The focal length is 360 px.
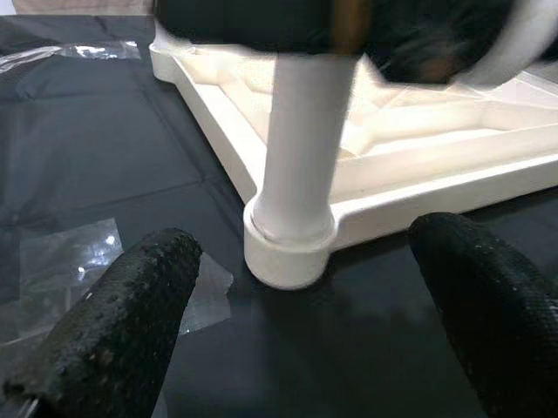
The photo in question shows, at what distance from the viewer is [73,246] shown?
0.730 feet

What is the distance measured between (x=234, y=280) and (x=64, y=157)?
19.3 cm

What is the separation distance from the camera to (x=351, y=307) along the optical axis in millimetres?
199

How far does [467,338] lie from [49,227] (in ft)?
0.82

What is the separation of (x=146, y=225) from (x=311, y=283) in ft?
0.39

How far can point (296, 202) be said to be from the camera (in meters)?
0.17

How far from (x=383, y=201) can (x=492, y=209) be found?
0.11 metres

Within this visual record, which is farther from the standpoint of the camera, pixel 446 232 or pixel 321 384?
pixel 321 384

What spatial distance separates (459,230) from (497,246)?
0.42 inches

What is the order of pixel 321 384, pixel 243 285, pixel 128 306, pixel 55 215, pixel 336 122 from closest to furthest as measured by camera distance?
1. pixel 128 306
2. pixel 336 122
3. pixel 321 384
4. pixel 243 285
5. pixel 55 215

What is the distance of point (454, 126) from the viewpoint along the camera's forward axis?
0.36m

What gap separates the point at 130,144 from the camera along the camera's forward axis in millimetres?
314

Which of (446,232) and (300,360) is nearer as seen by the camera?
(446,232)

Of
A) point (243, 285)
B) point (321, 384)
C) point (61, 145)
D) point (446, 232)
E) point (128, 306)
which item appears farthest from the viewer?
point (61, 145)

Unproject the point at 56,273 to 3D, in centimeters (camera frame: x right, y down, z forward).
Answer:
(-13.1, 3.9, 20.7)

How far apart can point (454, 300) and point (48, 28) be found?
0.67 metres

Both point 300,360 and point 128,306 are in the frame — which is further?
point 300,360

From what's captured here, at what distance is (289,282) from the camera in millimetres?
197

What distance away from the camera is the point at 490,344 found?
0.218 ft

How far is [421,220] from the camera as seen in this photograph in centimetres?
9.9

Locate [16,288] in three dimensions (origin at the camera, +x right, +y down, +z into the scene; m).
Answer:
(-0.148, 0.047, 0.199)

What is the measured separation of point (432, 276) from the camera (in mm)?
89

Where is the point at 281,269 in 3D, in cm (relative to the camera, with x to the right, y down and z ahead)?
(0.1, 3.4, 19.0)
